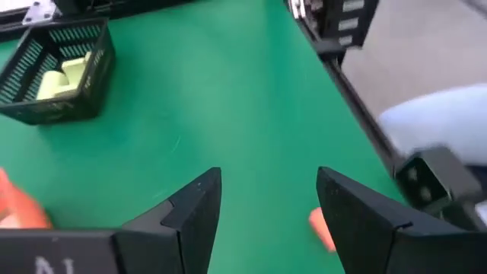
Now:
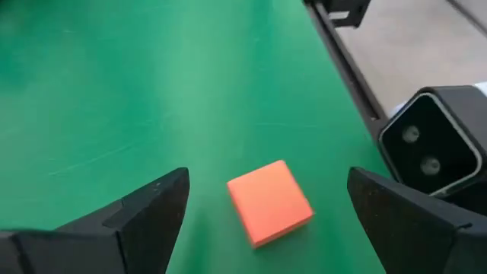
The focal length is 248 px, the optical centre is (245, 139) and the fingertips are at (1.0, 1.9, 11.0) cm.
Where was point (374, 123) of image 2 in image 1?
[388, 160]
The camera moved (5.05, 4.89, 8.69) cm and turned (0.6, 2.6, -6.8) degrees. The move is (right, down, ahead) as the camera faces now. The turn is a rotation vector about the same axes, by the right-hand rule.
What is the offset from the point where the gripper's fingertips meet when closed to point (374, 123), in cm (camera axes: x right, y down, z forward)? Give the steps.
Same point in image 1: (388, 160)
Lens distortion: small
Without the rotation = (388, 160) rotated by (-0.6, -2.6, 6.8) degrees = (370, 178)
Disparity in y = 178 - 123 = 55 px
Pixels from centre = 178 - 139 = 39 px
Depth = (focal length × move down - pixels from centre × move ahead) / disparity = (248 × 4.89 - 39 × 8.69) / 55 = (1212.72 - 338.91) / 55 = 873.81 / 55 = 15.9 cm
Right of the camera = (x - centre x) × depth / focal length = (374 - 245) × 15.9 / 248 = 8.3 cm
Down from the camera = (y - centre y) × depth / focal length = (123 - 139) × 15.9 / 248 = -1.0 cm
Offset = (right, down, depth) - fingertips = (8.3, -1.0, 15.9) - (1.0, 1.9, 11.0) = (7.3, -2.9, 4.9) cm
Would closing now pinch that exact spot? no
